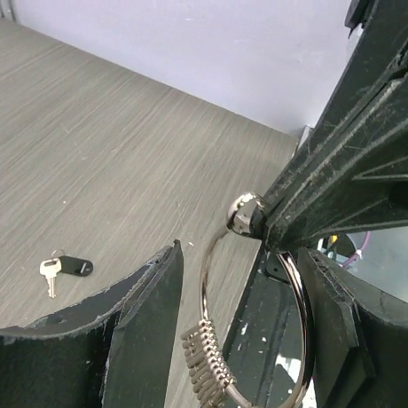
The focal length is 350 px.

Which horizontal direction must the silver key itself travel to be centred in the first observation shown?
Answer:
right
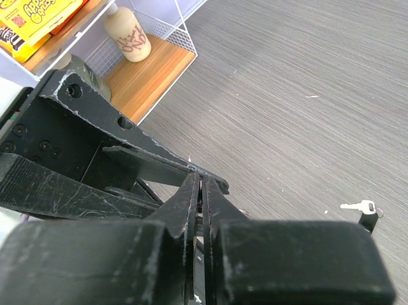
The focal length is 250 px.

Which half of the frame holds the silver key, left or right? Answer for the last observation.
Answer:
right
